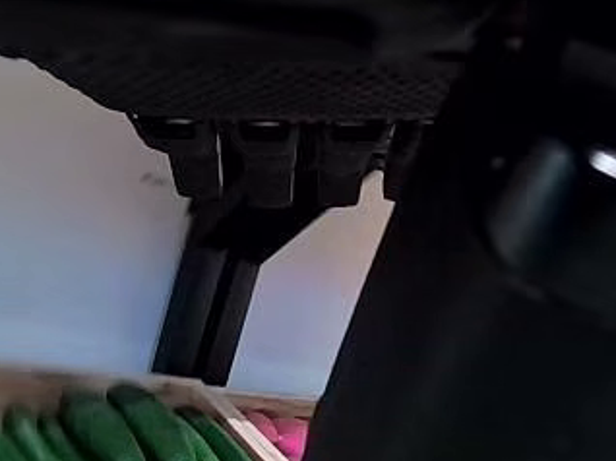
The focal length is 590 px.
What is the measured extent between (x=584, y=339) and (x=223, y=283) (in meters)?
0.76

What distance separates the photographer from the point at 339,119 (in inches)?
3.65

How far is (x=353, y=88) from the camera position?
0.08 metres

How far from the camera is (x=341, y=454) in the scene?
7.3 centimetres

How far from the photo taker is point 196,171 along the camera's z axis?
5.50 inches

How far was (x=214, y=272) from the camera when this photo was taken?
2.594 ft

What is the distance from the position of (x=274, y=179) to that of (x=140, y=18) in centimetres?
8.0

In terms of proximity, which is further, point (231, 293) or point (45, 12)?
point (231, 293)

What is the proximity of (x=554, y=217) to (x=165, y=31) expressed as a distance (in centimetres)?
4.2

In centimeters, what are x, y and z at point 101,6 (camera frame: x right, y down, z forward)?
(-1.9, -2.1, 5.7)

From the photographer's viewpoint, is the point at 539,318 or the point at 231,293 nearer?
the point at 539,318

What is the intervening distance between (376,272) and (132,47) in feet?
0.12

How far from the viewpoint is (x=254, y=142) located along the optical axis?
0.13 metres

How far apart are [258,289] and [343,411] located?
81.1 centimetres

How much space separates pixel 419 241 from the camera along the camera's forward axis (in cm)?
6.5

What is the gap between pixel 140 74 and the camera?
0.08 meters

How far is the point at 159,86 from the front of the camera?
80 millimetres

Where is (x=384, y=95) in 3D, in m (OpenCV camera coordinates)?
(0.010, -0.017, 0.078)

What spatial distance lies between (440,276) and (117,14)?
0.04m

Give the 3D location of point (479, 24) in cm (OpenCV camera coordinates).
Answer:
(1.7, -2.0, 5.8)

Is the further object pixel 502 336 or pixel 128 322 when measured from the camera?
pixel 128 322
